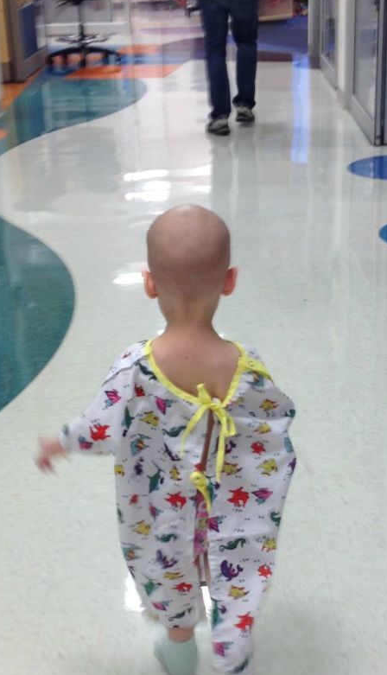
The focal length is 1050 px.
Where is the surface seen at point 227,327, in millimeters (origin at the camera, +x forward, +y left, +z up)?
(3366, -110, 33)

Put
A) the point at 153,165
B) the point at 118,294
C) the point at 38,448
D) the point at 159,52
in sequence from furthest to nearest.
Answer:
the point at 159,52 > the point at 153,165 > the point at 118,294 > the point at 38,448

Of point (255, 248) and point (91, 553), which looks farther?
point (255, 248)

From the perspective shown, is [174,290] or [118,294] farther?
[118,294]

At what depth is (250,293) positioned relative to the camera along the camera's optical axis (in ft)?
12.1

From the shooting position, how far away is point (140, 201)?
16.5 ft

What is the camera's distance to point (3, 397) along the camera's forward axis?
2971mm

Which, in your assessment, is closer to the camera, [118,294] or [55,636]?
[55,636]

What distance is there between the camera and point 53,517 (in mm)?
2345

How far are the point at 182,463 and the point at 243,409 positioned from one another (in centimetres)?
12

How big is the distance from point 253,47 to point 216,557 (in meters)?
5.24

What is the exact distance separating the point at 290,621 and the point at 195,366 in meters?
0.70

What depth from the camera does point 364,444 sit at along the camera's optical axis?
102 inches

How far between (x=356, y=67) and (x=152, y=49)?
4.50m

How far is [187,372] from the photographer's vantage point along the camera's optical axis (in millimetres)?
1498

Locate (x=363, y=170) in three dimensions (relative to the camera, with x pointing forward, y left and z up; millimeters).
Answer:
(5337, -865, 848)

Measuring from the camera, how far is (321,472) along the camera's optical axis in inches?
97.4

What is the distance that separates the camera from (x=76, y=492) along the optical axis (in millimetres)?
2455

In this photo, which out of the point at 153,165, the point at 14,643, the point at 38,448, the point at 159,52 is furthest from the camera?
the point at 159,52

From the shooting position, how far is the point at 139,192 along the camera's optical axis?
523 cm

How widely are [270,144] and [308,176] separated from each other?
827 millimetres

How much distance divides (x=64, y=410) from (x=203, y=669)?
1.16 meters

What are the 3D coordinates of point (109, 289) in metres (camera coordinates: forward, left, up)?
(3.82, 0.31, 0.18)
